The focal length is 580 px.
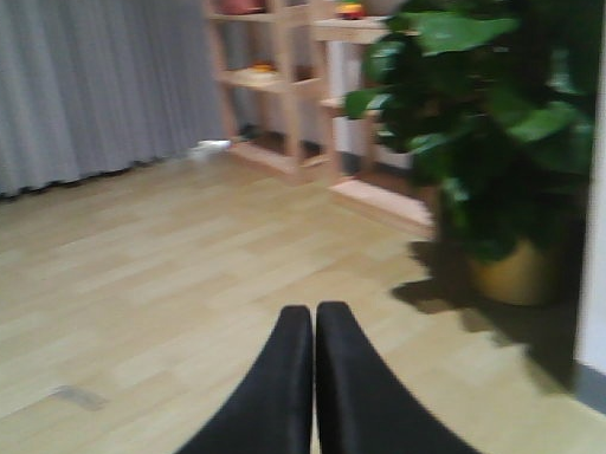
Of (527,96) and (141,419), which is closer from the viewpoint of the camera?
(527,96)

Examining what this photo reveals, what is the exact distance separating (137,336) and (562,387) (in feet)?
3.900

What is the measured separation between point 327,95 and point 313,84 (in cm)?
10.2

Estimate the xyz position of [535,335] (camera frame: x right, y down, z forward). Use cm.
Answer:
(65.4, 30.4, 167.6)

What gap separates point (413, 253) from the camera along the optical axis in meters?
2.163

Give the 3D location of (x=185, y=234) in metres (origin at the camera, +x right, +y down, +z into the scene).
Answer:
(-0.488, 0.031, 2.458)

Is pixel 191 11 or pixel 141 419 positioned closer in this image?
pixel 141 419

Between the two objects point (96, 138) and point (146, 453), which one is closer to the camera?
point (146, 453)

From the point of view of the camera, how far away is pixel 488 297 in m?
1.852

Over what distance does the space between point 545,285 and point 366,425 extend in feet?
5.920

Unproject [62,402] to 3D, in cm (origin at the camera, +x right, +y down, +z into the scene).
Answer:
(-62.3, 45.4, 157.1)

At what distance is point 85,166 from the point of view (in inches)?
122.50

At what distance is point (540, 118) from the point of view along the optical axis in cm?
129.0

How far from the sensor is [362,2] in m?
2.321

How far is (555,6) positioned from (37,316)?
176.2cm

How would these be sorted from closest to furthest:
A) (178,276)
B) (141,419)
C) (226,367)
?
1. (141,419)
2. (226,367)
3. (178,276)

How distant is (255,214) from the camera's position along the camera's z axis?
2.594m

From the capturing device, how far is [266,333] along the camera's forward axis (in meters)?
1.778

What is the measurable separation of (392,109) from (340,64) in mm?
1065

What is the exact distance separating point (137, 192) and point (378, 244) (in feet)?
4.370

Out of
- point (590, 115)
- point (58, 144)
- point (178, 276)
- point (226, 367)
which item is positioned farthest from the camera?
point (58, 144)

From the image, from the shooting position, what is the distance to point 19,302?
2.054 meters

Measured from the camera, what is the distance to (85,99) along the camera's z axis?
3.012m
